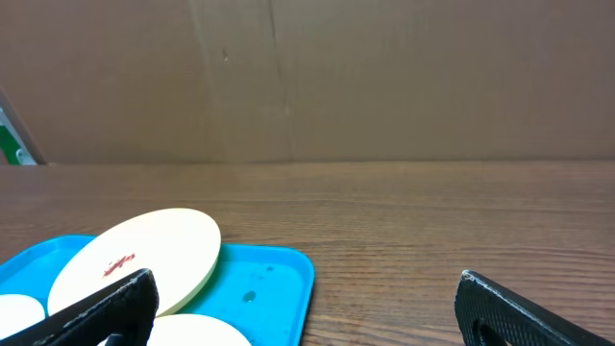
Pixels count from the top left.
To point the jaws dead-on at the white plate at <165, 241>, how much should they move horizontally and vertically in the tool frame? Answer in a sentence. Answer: Move the gripper 18.4 centimeters left and 18.1 centimeters down.
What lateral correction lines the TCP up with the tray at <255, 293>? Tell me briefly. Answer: About 5.4 centimeters left.
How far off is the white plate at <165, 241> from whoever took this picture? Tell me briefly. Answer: Maybe 40.7 centimeters.
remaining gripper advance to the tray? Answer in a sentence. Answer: The tray is 17.5 centimeters ahead.
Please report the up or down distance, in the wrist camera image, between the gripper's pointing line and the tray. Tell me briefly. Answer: Around 18.4 centimeters down, I think.
